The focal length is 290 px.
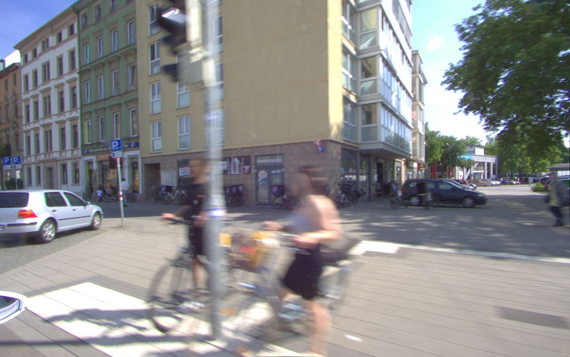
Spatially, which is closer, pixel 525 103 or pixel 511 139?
pixel 525 103

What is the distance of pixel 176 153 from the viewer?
65.6 ft

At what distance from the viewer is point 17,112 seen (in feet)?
117

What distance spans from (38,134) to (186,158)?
25299mm

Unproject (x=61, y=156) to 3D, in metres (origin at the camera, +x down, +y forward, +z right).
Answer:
(-2.66, 29.58, -22.78)

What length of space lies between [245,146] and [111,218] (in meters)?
7.49

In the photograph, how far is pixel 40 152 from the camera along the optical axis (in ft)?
105

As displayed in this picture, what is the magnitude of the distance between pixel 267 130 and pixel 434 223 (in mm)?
9542

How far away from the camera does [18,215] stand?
736 centimetres

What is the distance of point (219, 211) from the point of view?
2772 mm

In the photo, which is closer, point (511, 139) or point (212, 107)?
point (212, 107)

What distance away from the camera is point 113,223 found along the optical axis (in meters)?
11.8

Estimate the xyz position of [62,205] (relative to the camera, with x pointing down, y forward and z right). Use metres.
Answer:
(0.61, 8.56, -6.54)

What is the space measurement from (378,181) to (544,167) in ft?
265

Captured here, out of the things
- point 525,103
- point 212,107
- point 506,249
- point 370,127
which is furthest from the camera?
point 370,127

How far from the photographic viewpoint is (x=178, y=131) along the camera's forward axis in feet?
65.6

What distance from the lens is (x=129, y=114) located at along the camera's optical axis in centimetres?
2314

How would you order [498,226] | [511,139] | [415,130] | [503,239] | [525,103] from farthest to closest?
[415,130] > [511,139] > [525,103] > [498,226] > [503,239]

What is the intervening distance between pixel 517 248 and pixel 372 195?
14.2 m

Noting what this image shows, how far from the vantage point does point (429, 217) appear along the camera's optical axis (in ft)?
35.3

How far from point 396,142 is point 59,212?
19.2 m

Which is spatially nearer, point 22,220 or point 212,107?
point 212,107

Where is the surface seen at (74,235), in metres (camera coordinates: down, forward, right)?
(1.52, 8.91, -6.45)
